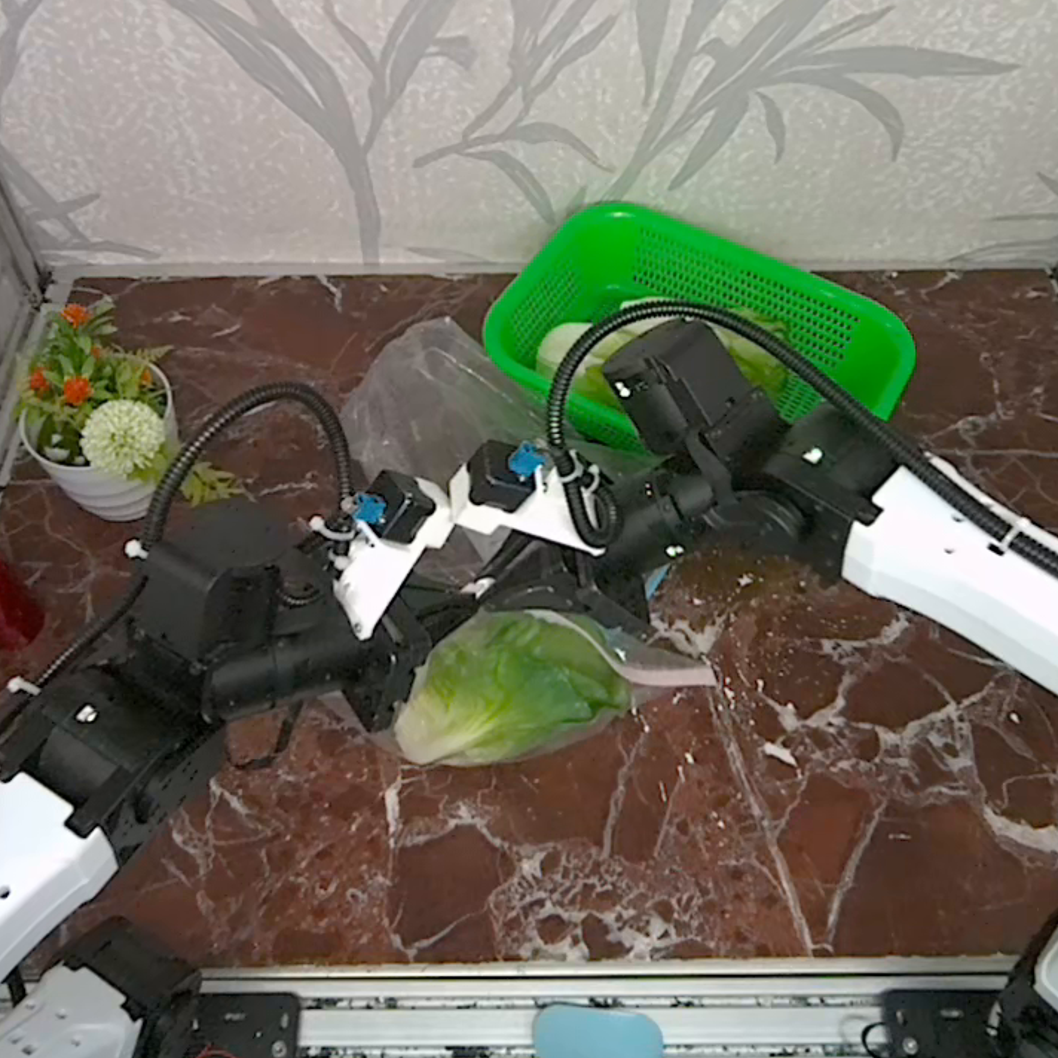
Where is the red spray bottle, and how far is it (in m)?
(8, 612), 0.916 m
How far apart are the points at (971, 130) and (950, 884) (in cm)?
72.7
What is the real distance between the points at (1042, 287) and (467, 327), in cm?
66.2
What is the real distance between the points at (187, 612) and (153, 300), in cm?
74.6
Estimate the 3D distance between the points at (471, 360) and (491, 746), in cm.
37.5
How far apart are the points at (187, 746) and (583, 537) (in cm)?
23.4
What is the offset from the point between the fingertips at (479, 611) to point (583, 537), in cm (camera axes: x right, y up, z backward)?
6.1, 6.2, 9.2
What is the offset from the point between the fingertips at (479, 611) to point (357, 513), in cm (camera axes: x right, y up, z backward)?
-6.4, 7.8, 11.2
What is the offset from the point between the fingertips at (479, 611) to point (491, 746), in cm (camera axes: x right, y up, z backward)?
0.6, -12.0, -9.3
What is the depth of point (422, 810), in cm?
85.9
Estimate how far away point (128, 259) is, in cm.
125.9
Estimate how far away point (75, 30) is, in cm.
103.1
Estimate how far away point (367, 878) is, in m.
0.826
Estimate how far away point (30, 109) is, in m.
1.101
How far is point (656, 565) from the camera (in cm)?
64.6
